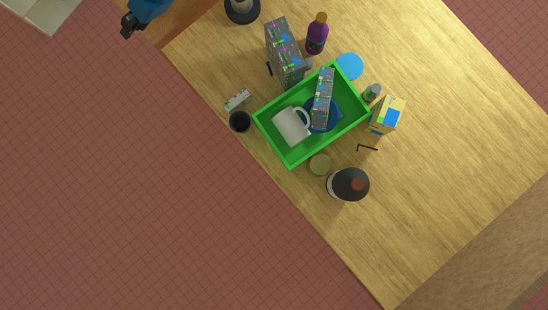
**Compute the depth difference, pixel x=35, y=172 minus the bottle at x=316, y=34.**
3.0 ft

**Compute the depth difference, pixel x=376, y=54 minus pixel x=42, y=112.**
-2.6 ft

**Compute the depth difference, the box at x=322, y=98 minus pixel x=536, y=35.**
-3.3 ft

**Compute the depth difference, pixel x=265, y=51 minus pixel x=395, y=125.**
0.6 ft

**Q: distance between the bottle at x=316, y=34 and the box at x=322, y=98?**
0.6 ft

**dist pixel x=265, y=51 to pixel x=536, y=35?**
5.2 ft

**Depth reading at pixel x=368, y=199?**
4.3 ft

